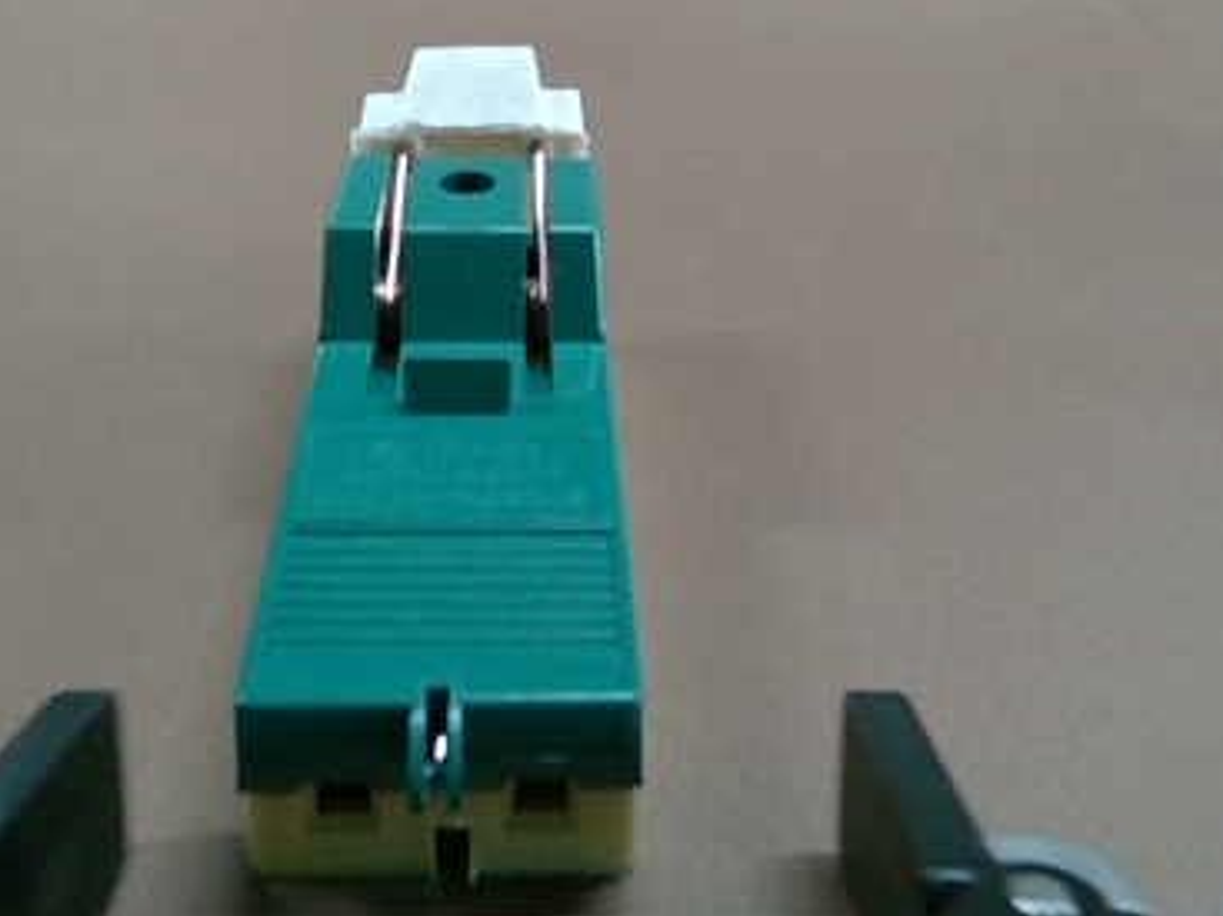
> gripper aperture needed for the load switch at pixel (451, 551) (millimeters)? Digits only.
43
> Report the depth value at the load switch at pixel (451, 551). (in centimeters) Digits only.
15.4
